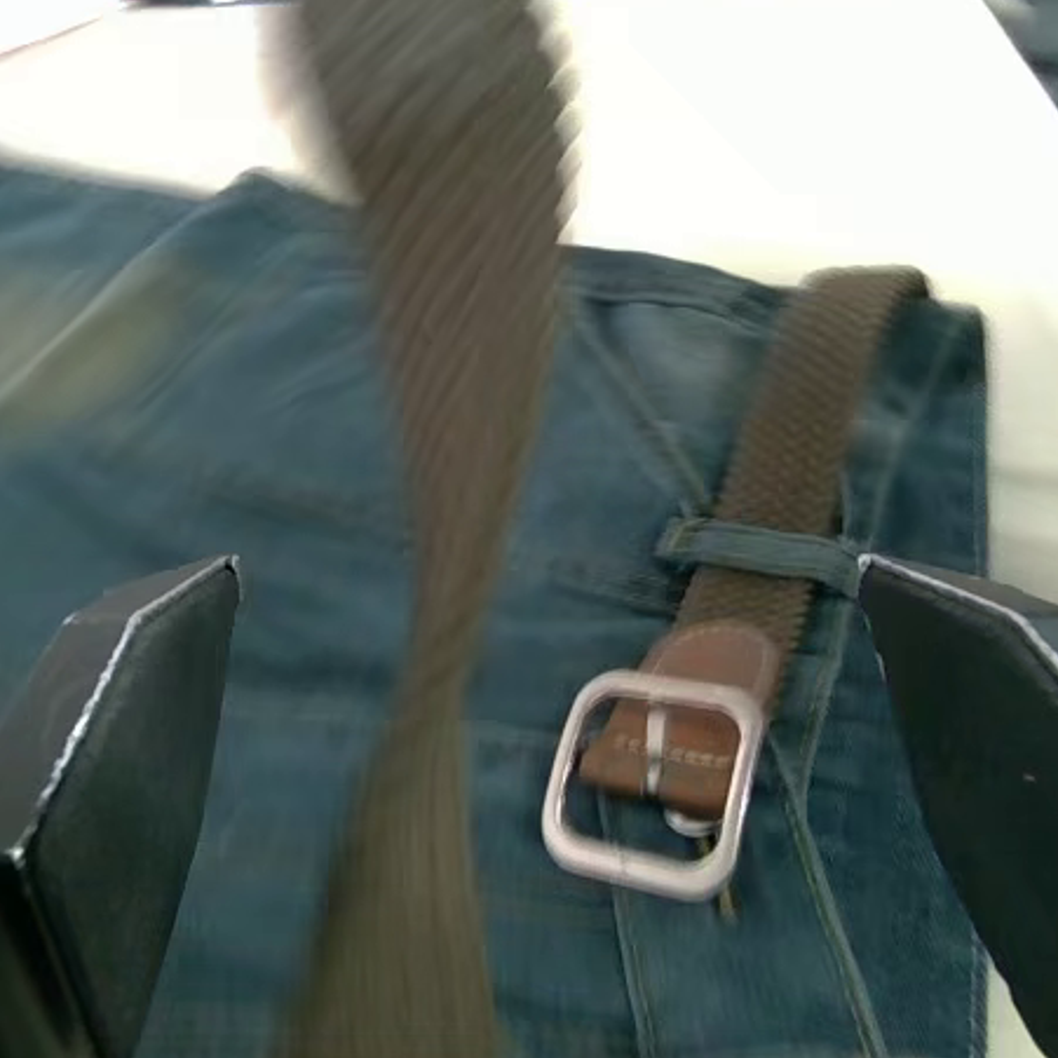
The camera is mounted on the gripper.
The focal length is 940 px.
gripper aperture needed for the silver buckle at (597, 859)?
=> 4.0 centimeters
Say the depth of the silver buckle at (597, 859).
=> 18.5 centimeters
